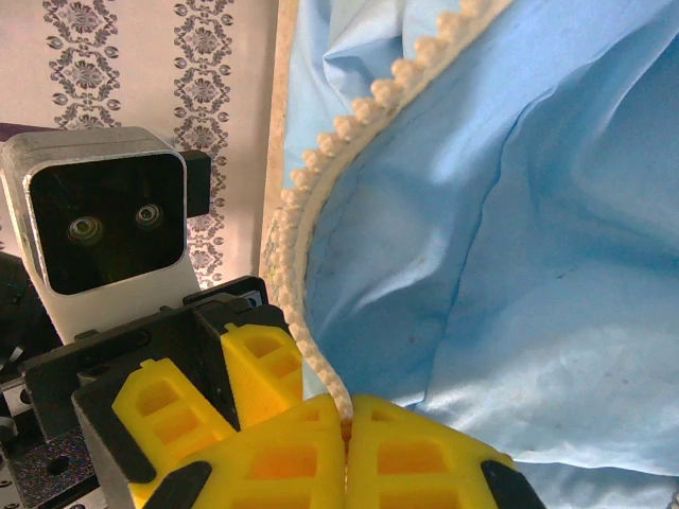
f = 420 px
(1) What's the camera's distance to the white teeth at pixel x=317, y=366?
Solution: 7.8 centimetres
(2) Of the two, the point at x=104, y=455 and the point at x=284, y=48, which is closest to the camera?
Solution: the point at x=104, y=455
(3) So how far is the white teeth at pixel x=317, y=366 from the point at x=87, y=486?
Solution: 10.9 centimetres
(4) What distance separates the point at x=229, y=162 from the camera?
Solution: 59.9 centimetres
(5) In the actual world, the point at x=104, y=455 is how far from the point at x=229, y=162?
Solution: 54.2 centimetres
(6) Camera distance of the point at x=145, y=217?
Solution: 12.5 centimetres
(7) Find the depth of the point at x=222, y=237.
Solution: 63.3 centimetres
